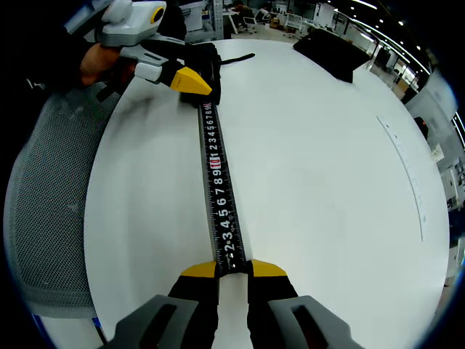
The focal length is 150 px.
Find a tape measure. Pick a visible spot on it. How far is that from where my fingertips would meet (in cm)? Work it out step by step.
Where the fingertips would meet: pixel (238, 254), depth ≈ 12.5 cm
Tape measure: pixel (223, 222), depth ≈ 11.7 cm
Forward = object depth − fingertip depth = 11.7 − 12.5 = -0.8 cm
Right of the fingertips ≈ -1.2 cm
Down from the fingertips ≈ -3.3 cm
Distance = √(forward² + right² + down²) = √((-0.8)² + (-1.2)² + (-3.3)²) = 3.6 cm
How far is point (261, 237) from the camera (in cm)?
13.3
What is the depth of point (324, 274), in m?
0.117
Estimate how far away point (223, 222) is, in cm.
11.6
